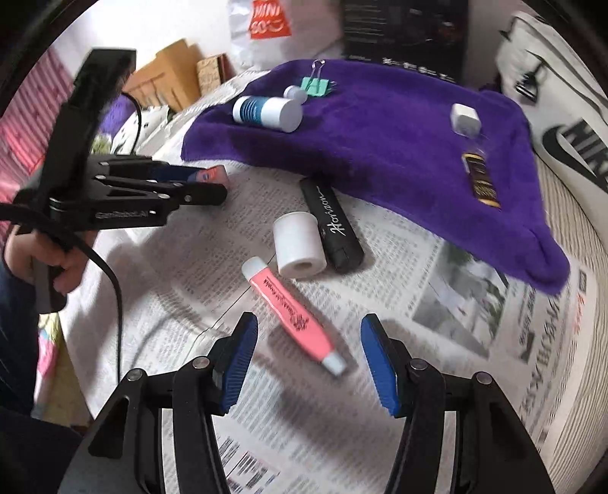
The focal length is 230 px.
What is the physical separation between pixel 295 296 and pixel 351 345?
46mm

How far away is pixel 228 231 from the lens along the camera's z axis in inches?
6.88

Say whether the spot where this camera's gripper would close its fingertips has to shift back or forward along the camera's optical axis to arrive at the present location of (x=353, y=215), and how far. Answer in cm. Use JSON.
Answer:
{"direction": "forward", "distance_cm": 3.4}

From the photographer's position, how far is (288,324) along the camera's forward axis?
0.124 meters

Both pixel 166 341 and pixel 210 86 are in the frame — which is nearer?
pixel 166 341

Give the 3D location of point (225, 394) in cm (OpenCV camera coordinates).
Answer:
(-2.8, 4.5, 6.5)

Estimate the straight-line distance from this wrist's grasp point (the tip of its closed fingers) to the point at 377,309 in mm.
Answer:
40

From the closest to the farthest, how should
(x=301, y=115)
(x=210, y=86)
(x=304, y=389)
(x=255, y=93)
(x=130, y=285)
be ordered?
(x=304, y=389), (x=130, y=285), (x=301, y=115), (x=255, y=93), (x=210, y=86)

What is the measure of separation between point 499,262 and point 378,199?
0.098 metres

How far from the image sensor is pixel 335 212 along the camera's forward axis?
15.2 centimetres

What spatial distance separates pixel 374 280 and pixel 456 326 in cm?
6.1

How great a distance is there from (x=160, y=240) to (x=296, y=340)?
0.154 m

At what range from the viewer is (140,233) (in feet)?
0.631

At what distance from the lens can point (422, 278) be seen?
0.135 meters

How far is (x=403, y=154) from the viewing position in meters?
0.179

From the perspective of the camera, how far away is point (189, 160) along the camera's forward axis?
0.767ft

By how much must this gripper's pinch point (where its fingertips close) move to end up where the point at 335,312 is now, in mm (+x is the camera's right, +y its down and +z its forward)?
(15, -5, 6)

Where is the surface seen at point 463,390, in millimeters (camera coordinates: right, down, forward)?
(56, 48, 61)

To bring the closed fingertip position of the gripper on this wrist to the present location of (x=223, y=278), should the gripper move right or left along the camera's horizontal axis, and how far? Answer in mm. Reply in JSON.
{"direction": "left", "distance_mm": 61}

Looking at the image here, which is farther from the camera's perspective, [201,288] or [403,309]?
[201,288]

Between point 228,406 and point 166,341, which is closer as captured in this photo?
point 228,406

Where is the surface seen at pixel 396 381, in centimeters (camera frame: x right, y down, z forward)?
(3.0, 4.2, 6.8)

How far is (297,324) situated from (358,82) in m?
0.310

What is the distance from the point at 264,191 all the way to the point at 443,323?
167mm

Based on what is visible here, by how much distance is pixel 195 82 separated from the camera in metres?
0.622

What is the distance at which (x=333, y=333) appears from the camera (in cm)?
12.9

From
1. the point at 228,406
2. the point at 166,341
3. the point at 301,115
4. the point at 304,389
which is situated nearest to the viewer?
the point at 228,406
